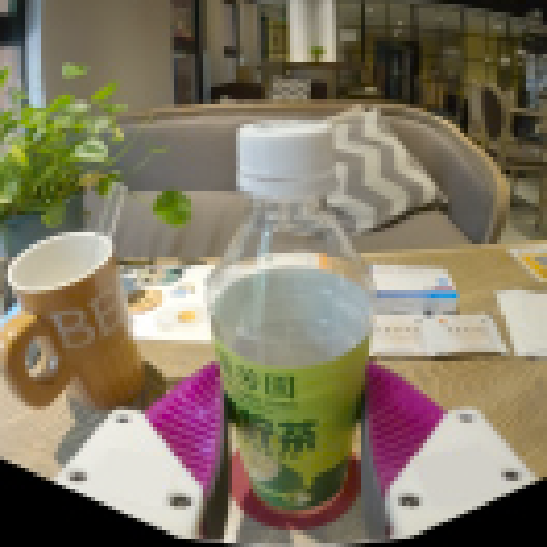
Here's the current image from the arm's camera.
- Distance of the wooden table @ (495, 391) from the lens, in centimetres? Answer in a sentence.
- It's roughly 25.7 centimeters from the lens.
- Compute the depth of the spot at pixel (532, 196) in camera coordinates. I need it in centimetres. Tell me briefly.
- 269.1 centimeters or so.
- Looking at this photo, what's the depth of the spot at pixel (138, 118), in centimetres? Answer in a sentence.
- I'd estimate 132.9 centimeters.
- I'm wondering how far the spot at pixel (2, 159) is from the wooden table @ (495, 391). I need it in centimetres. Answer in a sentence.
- I'd say 53.8 centimeters.
